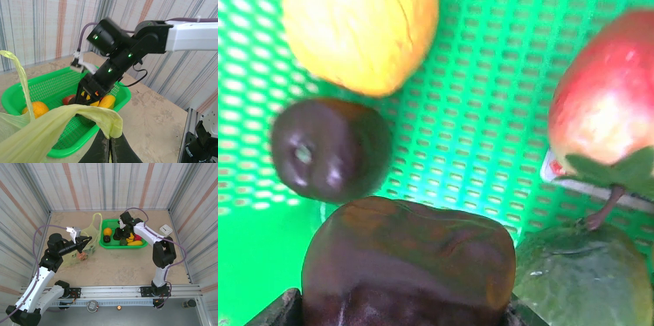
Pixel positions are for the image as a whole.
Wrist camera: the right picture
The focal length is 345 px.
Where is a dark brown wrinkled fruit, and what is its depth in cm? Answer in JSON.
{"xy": [408, 298], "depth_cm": 7.1}
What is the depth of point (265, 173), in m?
0.195
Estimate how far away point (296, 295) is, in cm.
8.4
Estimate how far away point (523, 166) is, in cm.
17.9
